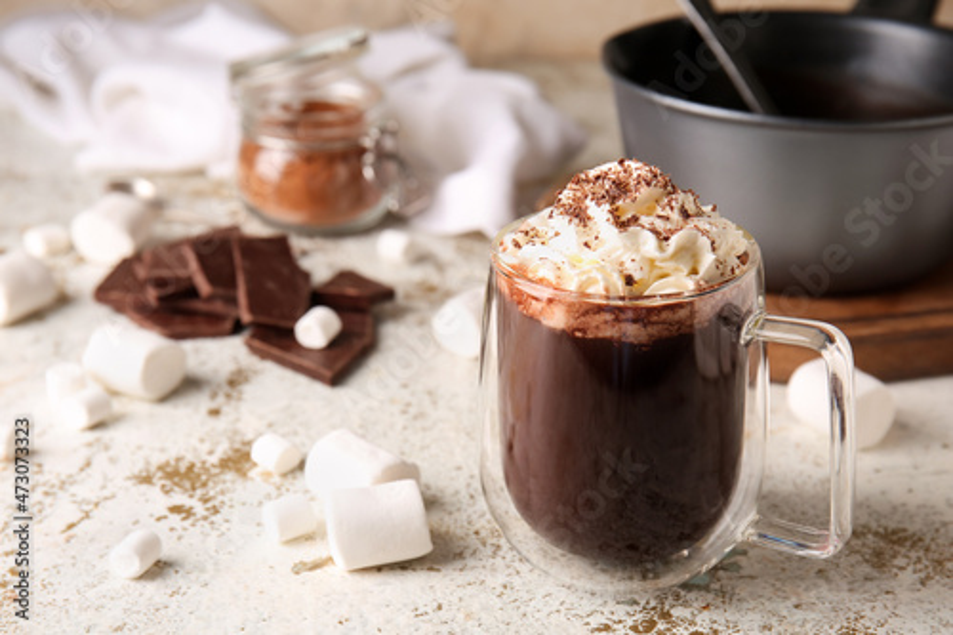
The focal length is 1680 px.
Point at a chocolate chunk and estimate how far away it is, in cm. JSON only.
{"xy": [313, 357], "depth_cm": 68.1}
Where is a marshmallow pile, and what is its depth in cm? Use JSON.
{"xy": [351, 500], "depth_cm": 56.4}
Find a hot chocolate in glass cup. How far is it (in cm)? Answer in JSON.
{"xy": [641, 386], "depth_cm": 52.4}
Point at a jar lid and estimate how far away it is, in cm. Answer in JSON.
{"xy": [300, 56], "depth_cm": 79.6}
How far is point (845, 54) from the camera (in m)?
0.754
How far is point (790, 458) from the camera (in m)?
0.623
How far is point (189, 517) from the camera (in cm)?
58.7
